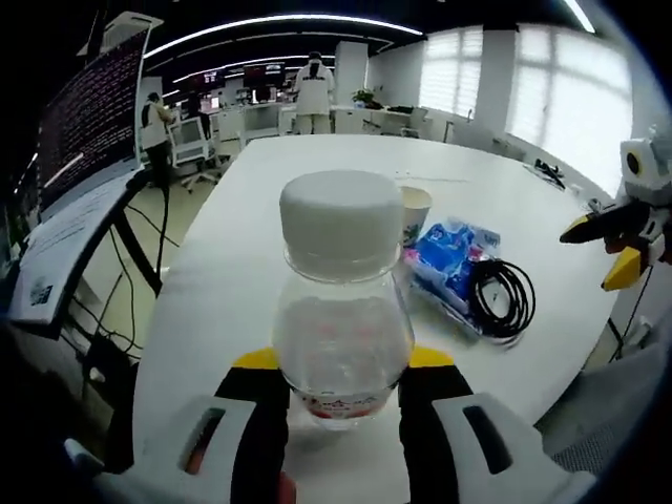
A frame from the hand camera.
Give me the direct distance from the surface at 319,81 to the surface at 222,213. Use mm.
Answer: 2573 mm
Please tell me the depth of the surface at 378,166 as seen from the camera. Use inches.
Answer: 24.2 in
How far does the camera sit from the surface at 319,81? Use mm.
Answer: 2067 mm
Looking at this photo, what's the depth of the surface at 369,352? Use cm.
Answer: 6.6 cm
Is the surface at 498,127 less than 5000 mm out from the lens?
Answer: yes
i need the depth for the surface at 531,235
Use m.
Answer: 0.387 m
